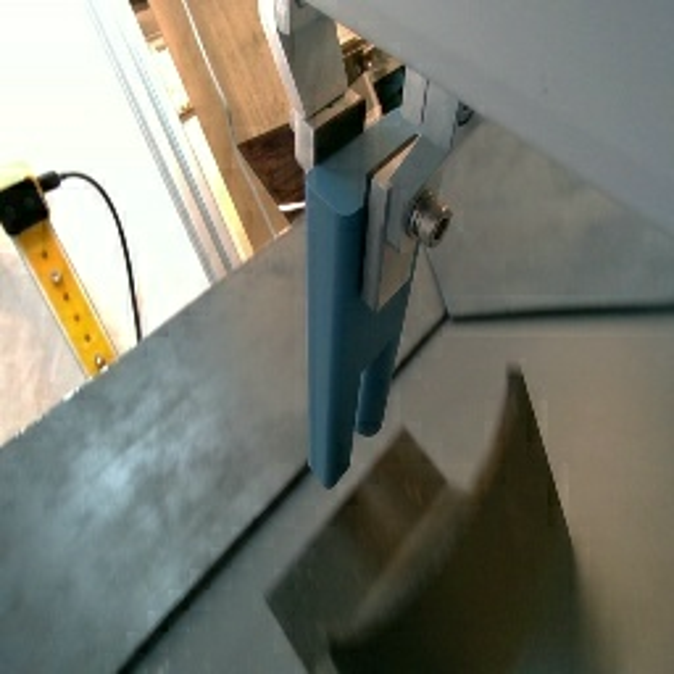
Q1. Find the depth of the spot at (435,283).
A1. 49.9 centimetres.

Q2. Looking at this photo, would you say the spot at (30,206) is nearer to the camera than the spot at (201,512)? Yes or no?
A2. No.

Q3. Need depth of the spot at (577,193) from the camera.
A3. 35.2 centimetres.

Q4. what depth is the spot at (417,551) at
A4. 23.8 centimetres.

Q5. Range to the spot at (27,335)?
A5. 47.2 centimetres.

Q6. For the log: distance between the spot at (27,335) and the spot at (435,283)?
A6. 48.1 centimetres.

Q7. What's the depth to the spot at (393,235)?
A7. 11.6 centimetres.

